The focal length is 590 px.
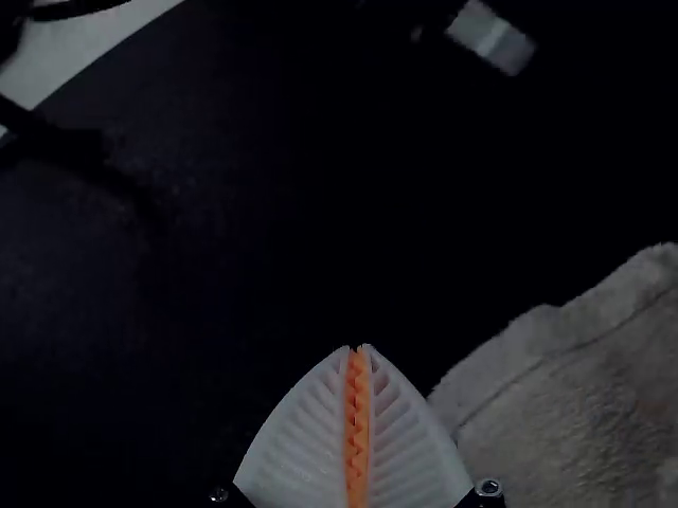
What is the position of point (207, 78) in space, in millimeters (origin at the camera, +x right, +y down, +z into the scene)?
(-65, -86, 253)

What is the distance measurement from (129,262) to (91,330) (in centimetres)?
3.4

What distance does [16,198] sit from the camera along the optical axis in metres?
0.261

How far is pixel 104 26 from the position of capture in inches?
10.69

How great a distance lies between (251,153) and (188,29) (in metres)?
0.085

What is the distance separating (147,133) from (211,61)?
46mm

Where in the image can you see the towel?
[571, 401]

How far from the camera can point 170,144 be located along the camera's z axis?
243 mm

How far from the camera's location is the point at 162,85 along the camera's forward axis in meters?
0.253

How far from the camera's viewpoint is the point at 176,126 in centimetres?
24.6

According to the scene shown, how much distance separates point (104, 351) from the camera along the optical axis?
219mm

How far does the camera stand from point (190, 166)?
241 mm

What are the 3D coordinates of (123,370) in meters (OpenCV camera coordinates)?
(-0.089, 0.042, 0.215)

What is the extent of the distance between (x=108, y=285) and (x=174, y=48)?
0.120 meters

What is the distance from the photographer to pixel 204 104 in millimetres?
249
